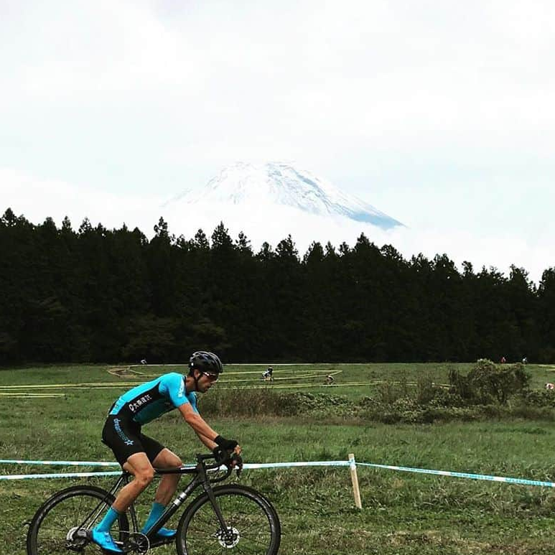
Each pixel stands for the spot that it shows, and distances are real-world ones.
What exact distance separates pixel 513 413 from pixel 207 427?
30981 mm

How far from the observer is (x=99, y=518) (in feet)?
27.7

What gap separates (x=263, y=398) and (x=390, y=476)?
76.1 ft

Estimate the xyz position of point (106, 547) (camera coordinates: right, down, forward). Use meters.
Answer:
(-1.90, 3.00, 8.32)

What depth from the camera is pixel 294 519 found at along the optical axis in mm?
11656

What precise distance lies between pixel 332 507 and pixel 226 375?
2299 inches

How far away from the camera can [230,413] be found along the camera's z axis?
3600cm

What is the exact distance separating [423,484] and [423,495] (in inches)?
38.3

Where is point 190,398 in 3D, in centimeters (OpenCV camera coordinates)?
(-99, 137, 848)

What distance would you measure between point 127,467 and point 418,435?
762 inches

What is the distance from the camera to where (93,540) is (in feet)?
27.4

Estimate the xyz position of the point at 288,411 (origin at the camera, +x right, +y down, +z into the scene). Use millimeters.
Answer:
(534, 6520, 36654)

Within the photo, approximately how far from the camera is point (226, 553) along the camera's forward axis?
8.48m

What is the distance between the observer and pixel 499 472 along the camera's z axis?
1620 centimetres

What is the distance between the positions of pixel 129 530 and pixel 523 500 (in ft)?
25.2

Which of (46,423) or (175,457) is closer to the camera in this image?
(175,457)

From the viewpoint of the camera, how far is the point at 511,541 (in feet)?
34.7

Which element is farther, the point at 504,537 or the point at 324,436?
the point at 324,436

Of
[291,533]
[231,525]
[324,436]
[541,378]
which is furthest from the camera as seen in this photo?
[541,378]

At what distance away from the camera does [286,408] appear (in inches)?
1458

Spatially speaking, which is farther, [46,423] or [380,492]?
[46,423]

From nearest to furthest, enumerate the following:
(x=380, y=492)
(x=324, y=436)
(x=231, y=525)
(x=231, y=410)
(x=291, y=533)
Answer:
(x=231, y=525) → (x=291, y=533) → (x=380, y=492) → (x=324, y=436) → (x=231, y=410)

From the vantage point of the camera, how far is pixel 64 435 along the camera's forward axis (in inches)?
890
